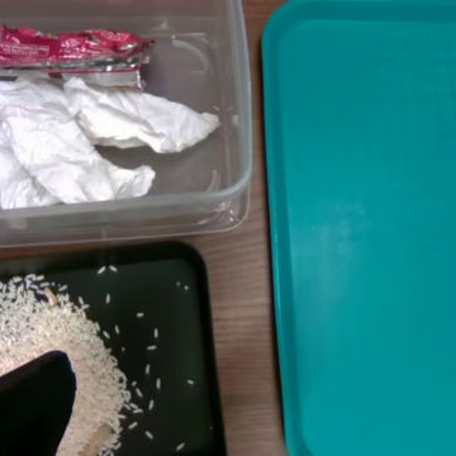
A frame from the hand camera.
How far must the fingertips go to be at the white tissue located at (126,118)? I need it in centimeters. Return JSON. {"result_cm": 26}
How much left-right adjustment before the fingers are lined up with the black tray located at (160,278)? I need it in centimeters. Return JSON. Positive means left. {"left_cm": 9}
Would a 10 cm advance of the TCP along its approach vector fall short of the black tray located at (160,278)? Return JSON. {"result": true}
